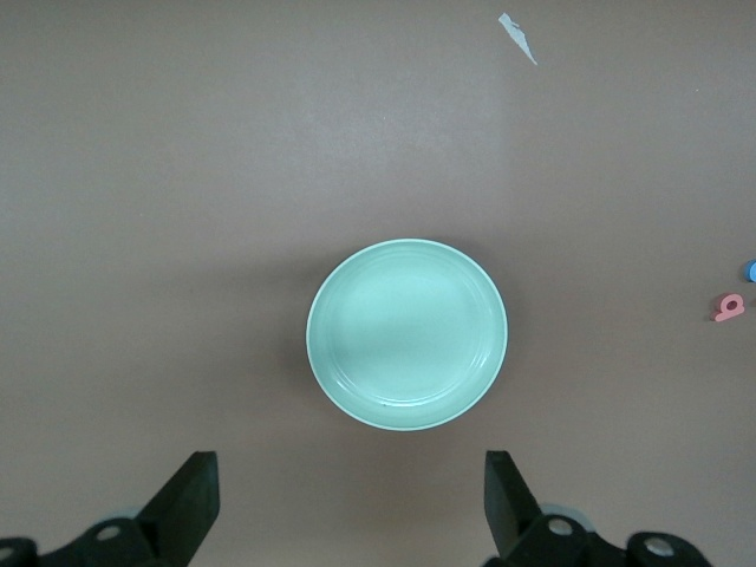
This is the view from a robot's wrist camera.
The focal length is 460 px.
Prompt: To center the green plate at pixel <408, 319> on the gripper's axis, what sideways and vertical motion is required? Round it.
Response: 4 centimeters right and 0 centimeters up to line up with the green plate at pixel <408, 319>.

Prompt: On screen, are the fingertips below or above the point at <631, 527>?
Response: The fingertips appear above the point at <631, 527> in the shot.

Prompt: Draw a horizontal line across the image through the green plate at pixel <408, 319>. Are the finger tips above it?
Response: No.

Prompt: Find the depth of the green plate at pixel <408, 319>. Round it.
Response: 47 centimeters from the camera.

